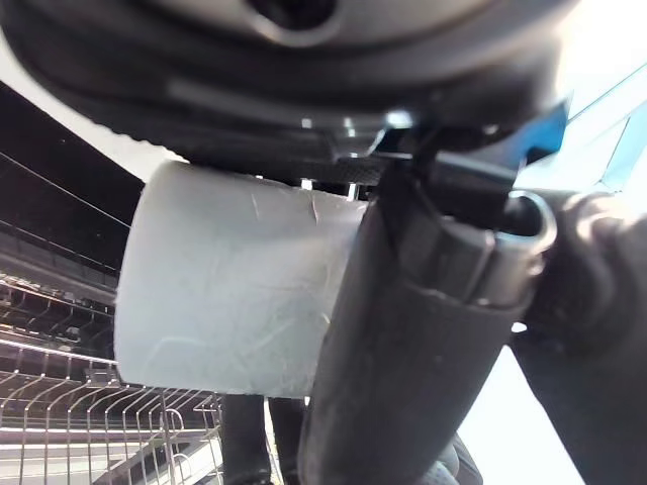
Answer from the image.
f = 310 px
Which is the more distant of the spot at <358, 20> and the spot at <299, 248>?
spot at <299, 248>
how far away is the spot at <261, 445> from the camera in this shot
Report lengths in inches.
4
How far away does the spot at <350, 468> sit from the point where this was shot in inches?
3
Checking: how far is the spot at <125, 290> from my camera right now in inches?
3
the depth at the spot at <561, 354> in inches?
2
